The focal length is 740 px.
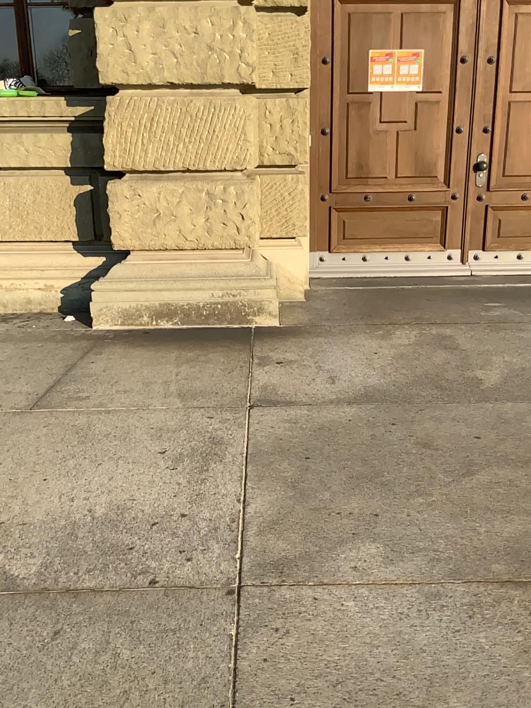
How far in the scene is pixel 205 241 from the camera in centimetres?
482

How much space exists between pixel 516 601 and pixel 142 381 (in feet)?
7.42

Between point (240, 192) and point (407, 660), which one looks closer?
point (407, 660)

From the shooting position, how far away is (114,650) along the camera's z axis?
1.95 m

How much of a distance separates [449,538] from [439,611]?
0.39m

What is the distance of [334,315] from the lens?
487 cm

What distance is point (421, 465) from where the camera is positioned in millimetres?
2907

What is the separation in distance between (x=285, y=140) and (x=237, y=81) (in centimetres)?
50

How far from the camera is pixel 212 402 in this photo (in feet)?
11.7

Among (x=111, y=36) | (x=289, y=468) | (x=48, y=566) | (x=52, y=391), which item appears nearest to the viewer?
(x=48, y=566)

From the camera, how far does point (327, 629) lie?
201 cm

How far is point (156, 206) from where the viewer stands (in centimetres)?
477

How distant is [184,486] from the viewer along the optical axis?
9.15 ft

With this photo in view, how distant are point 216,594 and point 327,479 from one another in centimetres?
79

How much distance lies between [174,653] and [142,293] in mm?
3080

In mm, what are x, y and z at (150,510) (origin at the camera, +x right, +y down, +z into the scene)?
(-405, 548, 2623)

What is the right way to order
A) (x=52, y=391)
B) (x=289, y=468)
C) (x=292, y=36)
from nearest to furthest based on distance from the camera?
(x=289, y=468)
(x=52, y=391)
(x=292, y=36)

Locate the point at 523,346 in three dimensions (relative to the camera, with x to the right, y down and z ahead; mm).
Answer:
(1478, -42, 4206)

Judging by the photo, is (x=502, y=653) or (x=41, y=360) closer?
(x=502, y=653)

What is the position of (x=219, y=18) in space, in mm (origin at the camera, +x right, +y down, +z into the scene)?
(-276, -2015, 4390)

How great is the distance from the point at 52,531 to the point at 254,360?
1.82 m

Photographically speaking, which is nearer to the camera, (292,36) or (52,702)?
(52,702)

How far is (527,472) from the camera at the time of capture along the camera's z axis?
283cm
